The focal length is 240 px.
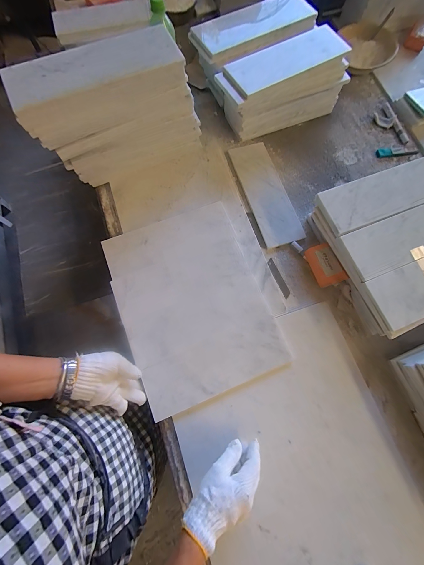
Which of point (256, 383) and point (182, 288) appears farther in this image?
point (182, 288)

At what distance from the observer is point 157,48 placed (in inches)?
16.30

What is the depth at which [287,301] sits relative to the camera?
1.751 feet

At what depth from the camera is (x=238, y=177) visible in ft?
2.035

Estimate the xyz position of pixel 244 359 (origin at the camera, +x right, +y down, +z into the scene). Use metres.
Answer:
(0.066, 0.157, 0.482)

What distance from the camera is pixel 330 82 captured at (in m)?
0.557

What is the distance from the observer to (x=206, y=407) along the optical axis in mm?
474

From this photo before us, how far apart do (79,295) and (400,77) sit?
1118 mm

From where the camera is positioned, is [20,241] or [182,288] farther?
[20,241]

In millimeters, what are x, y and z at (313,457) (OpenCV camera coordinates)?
(197, 341, 460)

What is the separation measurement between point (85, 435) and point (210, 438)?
0.231 meters

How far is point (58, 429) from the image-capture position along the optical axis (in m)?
0.315

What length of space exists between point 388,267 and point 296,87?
439mm

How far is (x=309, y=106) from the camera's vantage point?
613 millimetres

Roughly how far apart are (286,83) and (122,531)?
84.8 cm

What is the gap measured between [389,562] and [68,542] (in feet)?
1.880

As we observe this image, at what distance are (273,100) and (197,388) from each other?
64.8 cm

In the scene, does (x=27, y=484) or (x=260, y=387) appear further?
(x=260, y=387)

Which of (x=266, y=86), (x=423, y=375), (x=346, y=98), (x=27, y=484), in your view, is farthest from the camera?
(x=346, y=98)

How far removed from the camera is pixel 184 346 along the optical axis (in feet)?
1.623

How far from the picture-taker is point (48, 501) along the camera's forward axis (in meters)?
0.189

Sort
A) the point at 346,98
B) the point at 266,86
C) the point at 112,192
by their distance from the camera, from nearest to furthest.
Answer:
the point at 266,86 < the point at 112,192 < the point at 346,98

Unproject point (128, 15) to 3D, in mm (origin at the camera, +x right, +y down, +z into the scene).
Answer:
(-258, -826, 729)
